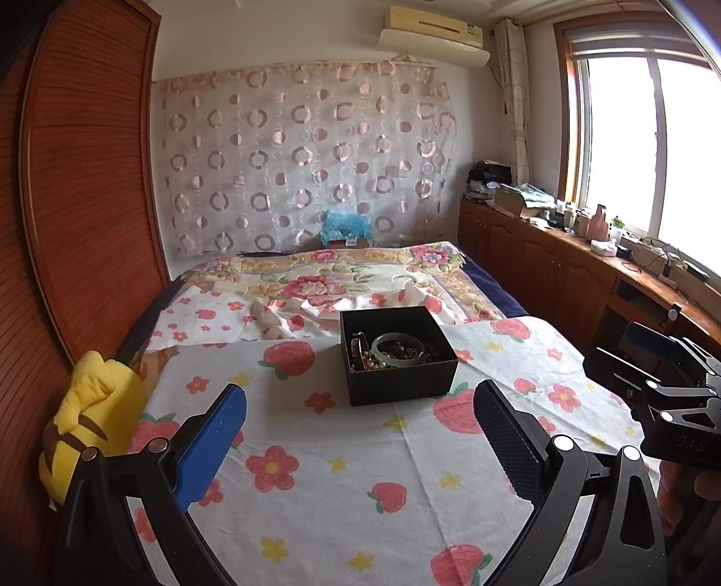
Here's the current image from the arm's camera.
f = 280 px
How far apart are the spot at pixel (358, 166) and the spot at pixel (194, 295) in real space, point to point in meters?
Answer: around 1.517 m
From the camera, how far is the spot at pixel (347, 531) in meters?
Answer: around 0.179 m
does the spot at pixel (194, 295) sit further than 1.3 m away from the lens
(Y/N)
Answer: N
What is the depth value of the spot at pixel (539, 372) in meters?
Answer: around 0.351 m
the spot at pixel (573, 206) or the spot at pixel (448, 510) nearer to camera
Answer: the spot at pixel (448, 510)
